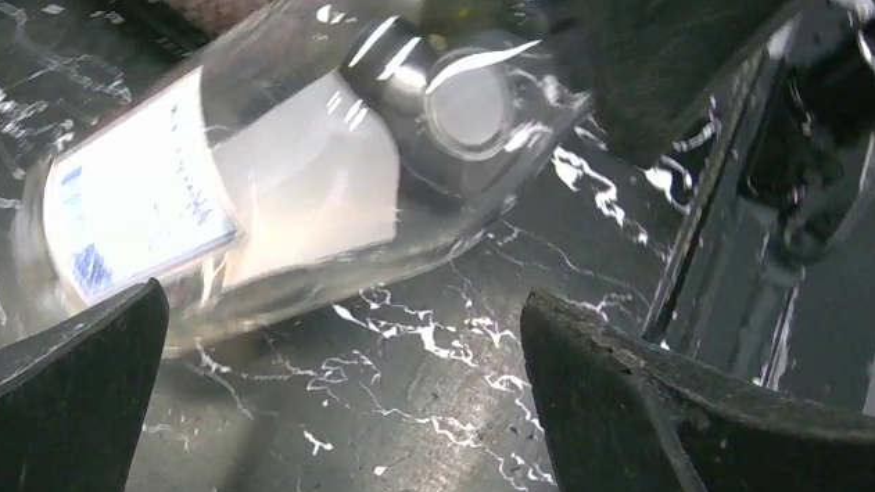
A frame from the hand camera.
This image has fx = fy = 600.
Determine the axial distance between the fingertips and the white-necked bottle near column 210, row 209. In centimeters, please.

2.9 centimeters or so.

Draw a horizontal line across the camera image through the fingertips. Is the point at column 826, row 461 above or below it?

In the camera image, the point at column 826, row 461 is below the fingertips.

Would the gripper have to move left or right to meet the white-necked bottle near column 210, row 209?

Pretty sure it's left.

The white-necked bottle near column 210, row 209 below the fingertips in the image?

No.

